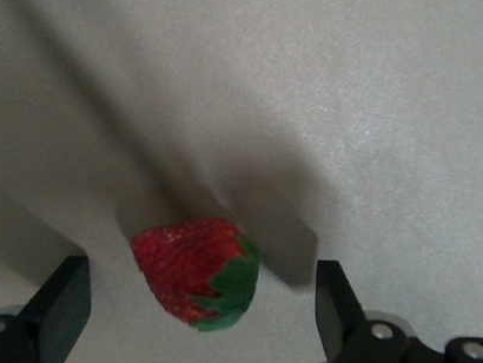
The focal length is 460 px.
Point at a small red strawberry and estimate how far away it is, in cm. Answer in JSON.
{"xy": [198, 264], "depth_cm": 13.0}
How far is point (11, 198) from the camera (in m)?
0.137
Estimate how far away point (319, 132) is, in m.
0.141
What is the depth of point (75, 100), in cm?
13.2
